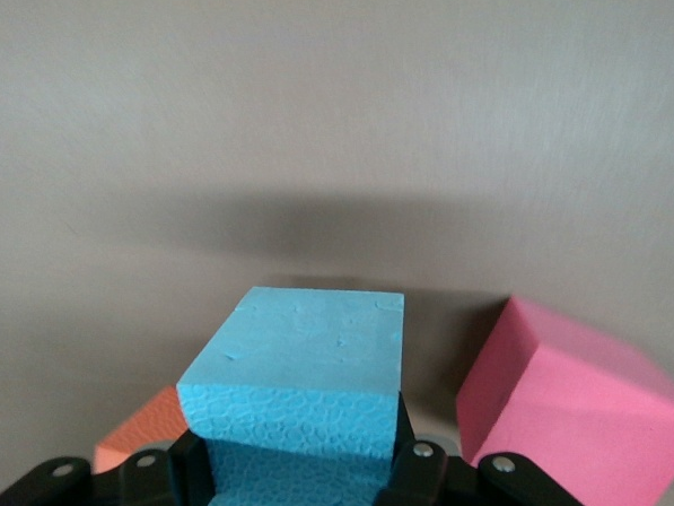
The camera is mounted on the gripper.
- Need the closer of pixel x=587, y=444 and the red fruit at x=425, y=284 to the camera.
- No red fruit in view, so I can't say.
